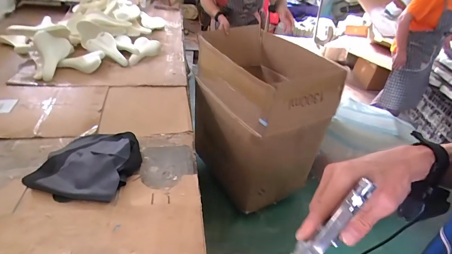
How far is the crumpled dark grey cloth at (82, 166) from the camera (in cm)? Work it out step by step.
Endpoints: (22, 178), (137, 170)
Real span ≈ 36.4 cm
Span in the image = √((137 - 22)² + (178 - 170)²) = 115 px
Focal length ≈ 270 px
Depth = focal length × real span / span in the image = 270 × 36.4 / 115 = 85.5 cm
